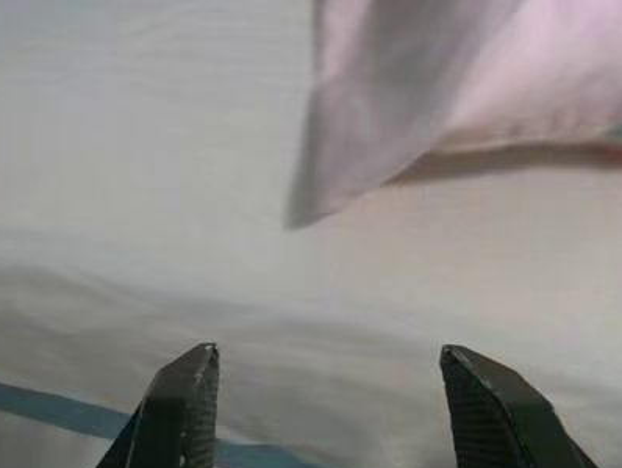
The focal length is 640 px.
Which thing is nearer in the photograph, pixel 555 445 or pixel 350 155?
pixel 555 445

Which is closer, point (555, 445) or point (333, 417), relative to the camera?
point (555, 445)

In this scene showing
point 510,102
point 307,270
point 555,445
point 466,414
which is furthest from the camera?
point 307,270

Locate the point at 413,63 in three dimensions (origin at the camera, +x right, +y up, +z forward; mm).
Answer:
(54, 90, 349)

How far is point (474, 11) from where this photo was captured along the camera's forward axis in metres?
0.315

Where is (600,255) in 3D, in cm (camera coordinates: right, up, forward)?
(16.3, -1.3, 36.7)

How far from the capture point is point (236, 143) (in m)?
0.410

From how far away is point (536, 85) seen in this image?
1.017 ft

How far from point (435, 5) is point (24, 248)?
274mm

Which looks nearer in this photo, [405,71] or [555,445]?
[555,445]

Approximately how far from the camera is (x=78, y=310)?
1.239 ft

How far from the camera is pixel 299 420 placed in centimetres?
40.3

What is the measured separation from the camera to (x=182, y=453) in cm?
7.8

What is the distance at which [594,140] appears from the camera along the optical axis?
13.83 inches

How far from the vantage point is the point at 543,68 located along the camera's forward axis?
307 mm

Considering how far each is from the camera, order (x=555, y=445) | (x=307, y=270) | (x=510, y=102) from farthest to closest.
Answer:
(x=307, y=270) → (x=510, y=102) → (x=555, y=445)

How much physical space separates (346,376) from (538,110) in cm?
17.0

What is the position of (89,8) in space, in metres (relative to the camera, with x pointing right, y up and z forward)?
(-0.166, 0.168, 0.485)

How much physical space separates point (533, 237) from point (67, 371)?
0.321 metres

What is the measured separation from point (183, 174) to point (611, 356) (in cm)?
26.6

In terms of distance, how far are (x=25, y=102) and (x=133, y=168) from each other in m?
0.101

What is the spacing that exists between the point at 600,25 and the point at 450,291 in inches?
5.79

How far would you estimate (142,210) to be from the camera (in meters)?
0.388
